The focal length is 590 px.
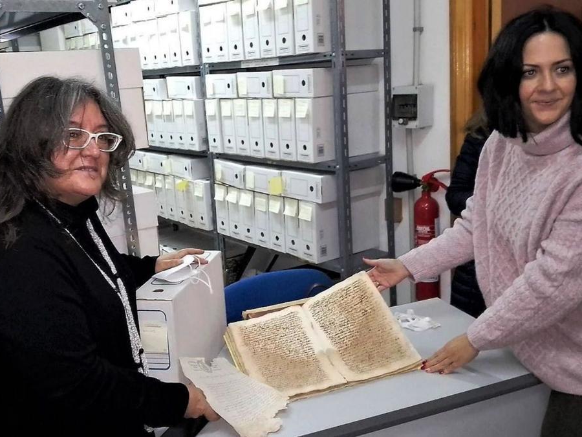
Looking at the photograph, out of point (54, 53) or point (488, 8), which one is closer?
point (54, 53)

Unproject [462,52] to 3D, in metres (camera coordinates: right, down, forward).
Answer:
(0.68, -0.66, 2.34)

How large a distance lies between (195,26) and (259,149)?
2.59 ft

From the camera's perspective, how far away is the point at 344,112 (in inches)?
99.2

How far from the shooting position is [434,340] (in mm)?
1459

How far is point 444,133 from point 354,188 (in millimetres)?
483

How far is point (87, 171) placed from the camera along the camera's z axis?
1.03 metres

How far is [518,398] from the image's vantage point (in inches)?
48.8

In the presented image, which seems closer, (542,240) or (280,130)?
(542,240)

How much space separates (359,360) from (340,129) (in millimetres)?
1409

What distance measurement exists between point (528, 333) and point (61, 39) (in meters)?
4.18

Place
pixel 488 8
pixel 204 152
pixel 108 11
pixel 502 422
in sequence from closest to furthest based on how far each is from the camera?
pixel 502 422 < pixel 108 11 < pixel 488 8 < pixel 204 152

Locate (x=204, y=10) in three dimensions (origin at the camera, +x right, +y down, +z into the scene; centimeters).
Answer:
(-43, -103, 290)

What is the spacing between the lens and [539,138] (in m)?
1.11

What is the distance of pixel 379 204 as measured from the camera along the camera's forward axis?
286 centimetres

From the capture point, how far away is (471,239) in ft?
4.69

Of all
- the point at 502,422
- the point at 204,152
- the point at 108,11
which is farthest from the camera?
the point at 204,152

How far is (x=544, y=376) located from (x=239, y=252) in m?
2.58

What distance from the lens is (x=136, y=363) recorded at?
3.72ft

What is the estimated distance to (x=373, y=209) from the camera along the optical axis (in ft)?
9.34

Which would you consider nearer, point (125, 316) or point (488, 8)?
point (125, 316)

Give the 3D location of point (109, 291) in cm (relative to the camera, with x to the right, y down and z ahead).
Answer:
(-33, 13, 105)

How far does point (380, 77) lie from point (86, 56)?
1512mm
